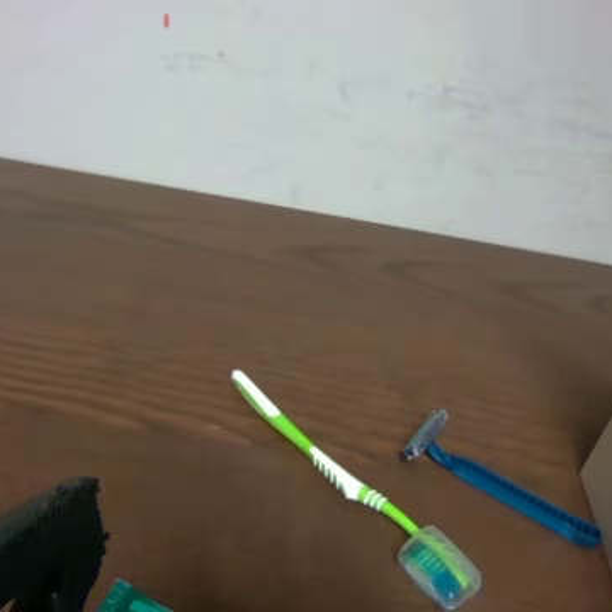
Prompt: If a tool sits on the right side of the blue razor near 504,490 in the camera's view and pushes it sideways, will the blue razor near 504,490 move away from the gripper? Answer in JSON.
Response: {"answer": "no"}

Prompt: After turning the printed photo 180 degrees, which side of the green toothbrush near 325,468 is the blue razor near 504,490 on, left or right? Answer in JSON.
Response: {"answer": "left"}

